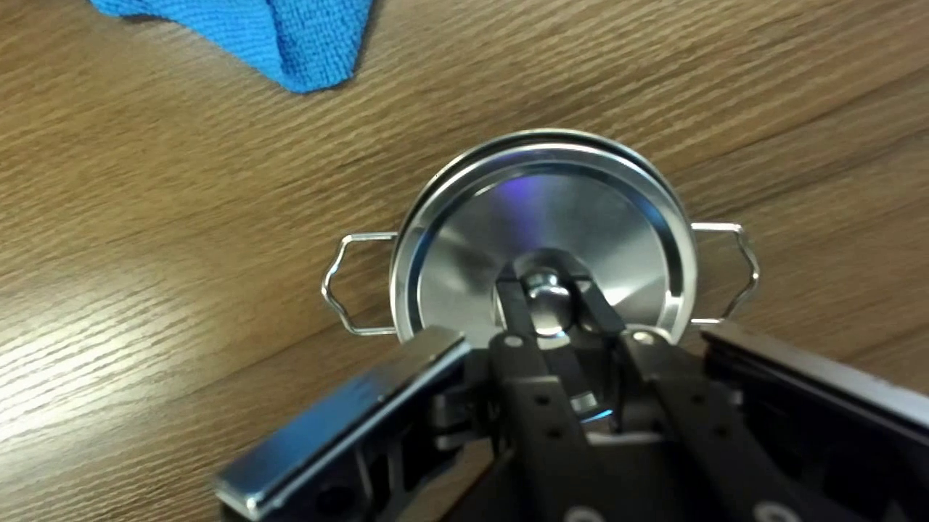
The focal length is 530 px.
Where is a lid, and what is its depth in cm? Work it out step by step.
Pixel: (549, 189)
Edge pixels: (398, 240), (691, 233)
Size in pixels = √((691 - 398)² + (240 - 233)²) = 293 px
Actual size ≈ 9.6 cm
Distance = focal length · actual size / size in pixels = 530 · 9.6 / 293 = 17.4 cm
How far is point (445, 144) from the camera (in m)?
0.186
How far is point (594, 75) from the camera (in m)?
0.179
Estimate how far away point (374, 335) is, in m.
0.204
